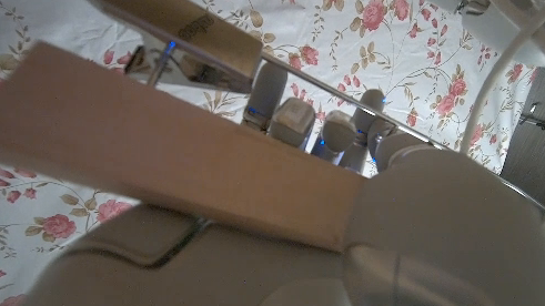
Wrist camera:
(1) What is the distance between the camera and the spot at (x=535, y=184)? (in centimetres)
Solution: 138.3
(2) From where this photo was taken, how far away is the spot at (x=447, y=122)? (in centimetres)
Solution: 64.4
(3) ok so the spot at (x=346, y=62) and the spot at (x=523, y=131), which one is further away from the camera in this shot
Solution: spot at (x=523, y=131)
